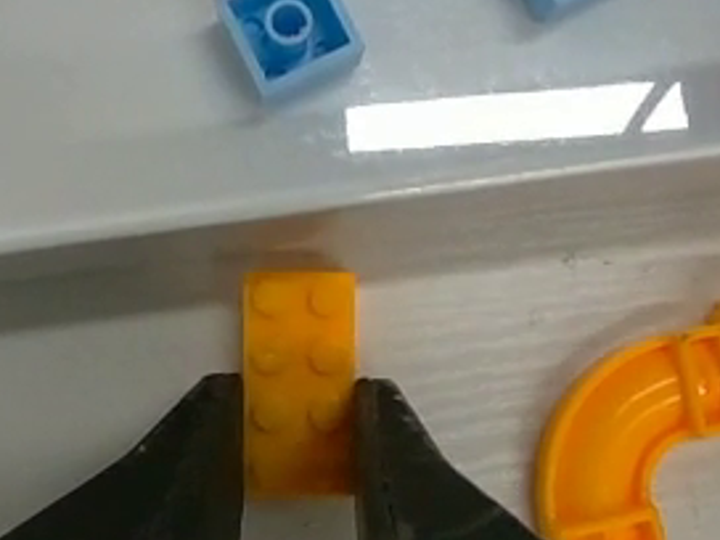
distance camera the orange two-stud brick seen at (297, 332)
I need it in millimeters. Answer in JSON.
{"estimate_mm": 147}

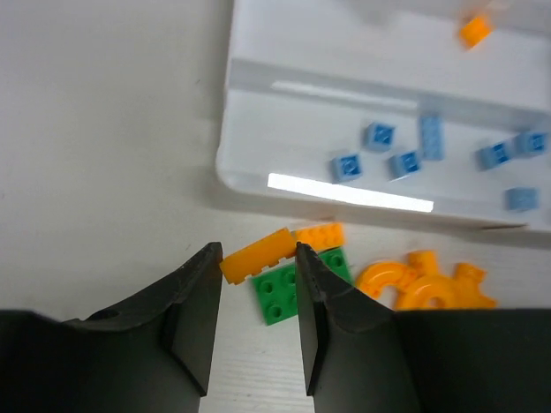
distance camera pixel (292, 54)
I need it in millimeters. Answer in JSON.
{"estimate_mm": 241}

